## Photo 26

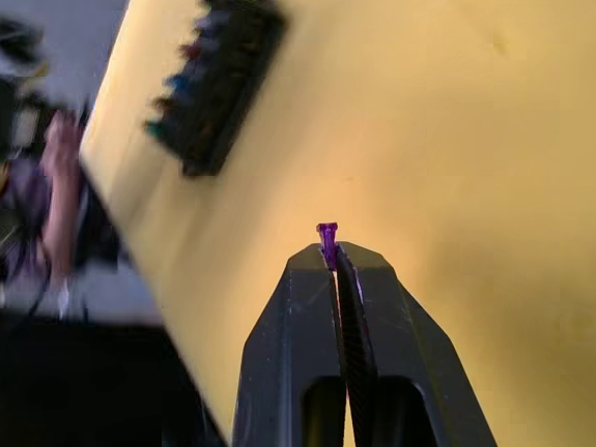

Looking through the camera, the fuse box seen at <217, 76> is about eight inches away.
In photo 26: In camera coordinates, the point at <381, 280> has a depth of three inches.
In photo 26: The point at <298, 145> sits seven inches from the camera.
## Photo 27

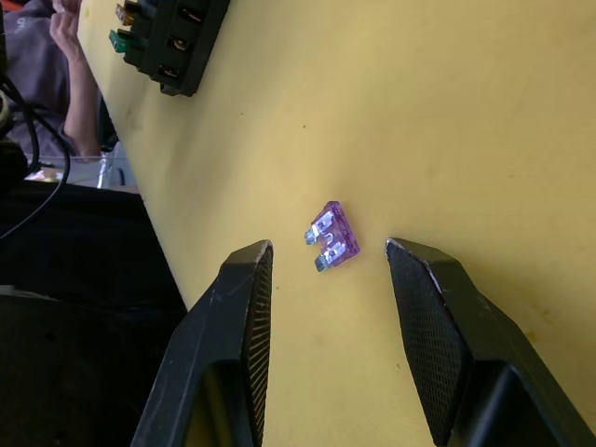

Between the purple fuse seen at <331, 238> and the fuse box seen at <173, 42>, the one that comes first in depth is the purple fuse.
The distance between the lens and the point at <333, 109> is five inches.
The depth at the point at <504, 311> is three inches.
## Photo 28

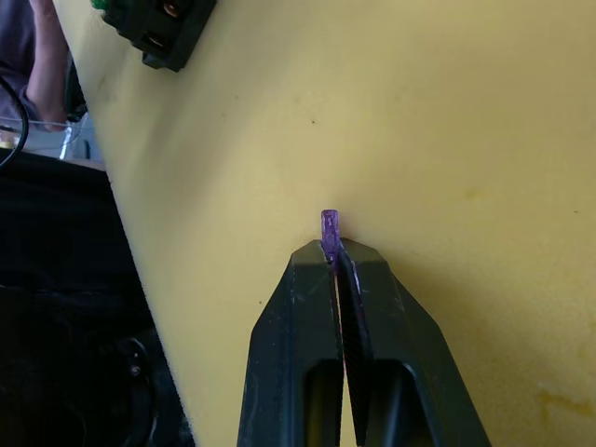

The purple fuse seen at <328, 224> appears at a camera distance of four inches.
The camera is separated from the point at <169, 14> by six inches.
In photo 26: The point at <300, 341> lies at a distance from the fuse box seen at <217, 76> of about seven inches.
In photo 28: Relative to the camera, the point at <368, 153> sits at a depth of four inches.
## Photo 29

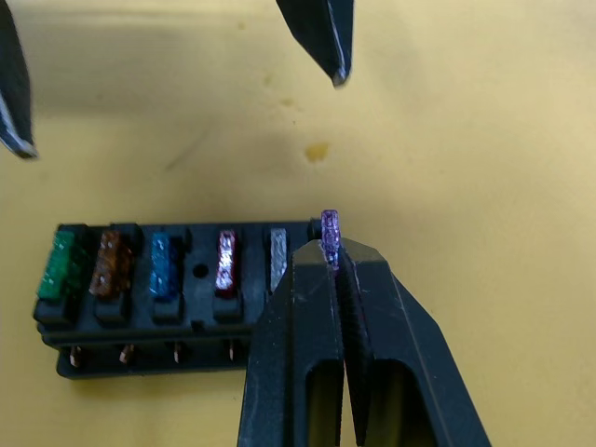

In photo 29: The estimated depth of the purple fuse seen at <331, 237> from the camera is four inches.
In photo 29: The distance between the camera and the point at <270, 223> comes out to five inches.
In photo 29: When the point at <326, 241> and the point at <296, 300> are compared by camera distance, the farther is the point at <326, 241>.
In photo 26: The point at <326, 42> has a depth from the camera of seven inches.
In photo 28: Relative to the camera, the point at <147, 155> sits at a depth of eight inches.
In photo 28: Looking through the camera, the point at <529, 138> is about three inches away.
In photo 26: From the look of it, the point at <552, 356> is four inches from the camera.
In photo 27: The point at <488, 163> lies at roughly three inches from the camera.
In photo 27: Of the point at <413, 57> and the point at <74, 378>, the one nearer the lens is the point at <413, 57>.
